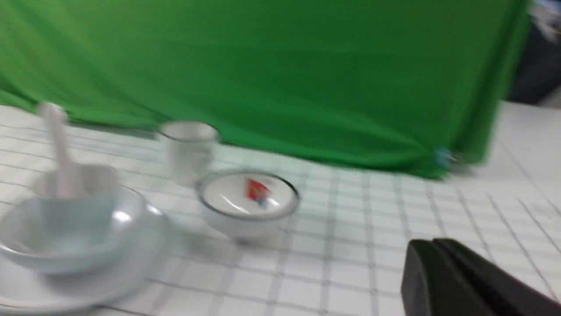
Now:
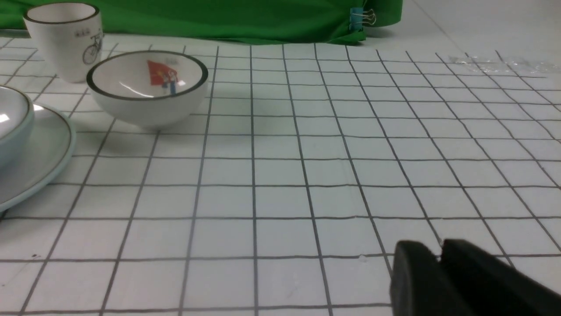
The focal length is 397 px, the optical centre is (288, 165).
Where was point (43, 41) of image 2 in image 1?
[169, 152]
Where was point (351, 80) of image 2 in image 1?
[430, 215]
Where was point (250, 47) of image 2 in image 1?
[334, 170]
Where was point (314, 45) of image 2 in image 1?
[394, 175]
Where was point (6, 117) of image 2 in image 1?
[127, 217]
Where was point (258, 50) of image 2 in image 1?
[341, 174]
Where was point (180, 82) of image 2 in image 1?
[272, 201]
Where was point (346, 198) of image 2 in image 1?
out of view
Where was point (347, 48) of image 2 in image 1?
[426, 182]
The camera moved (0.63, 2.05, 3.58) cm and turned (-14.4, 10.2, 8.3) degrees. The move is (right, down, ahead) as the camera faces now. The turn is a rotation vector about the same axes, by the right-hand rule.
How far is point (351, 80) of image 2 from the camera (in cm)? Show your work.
In image 1: (430, 215)
Lens distortion: small
Corrected for the turn = (430, 215) rotated by (14.4, -10.2, -8.3) degrees = (353, 100)
Parallax in y = 100 - 80 = 20 px
Pixels from centre = 100 - 165 = -65 px
Depth = (focal length * move down - pixels from centre * move ahead) / parallax = (397 * 2.05 - (-65) * 3.58) / 20 = (813.85 - (-232.7)) / 20 = 1046.55 / 20 = 52.3 cm
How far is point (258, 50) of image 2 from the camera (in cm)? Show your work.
In image 1: (341, 174)
Lens distortion: small
Corrected for the turn = (341, 174) rotated by (14.4, -10.2, -8.3) degrees = (264, 70)
Parallax in y = 70 - 50 = 20 px
Pixels from centre = 70 - 165 = -95 px
Depth = (focal length * move down - pixels from centre * move ahead) / parallax = (397 * 2.05 - (-95) * 3.58) / 20 = (813.85 - (-340.1)) / 20 = 1153.95 / 20 = 57.7 cm
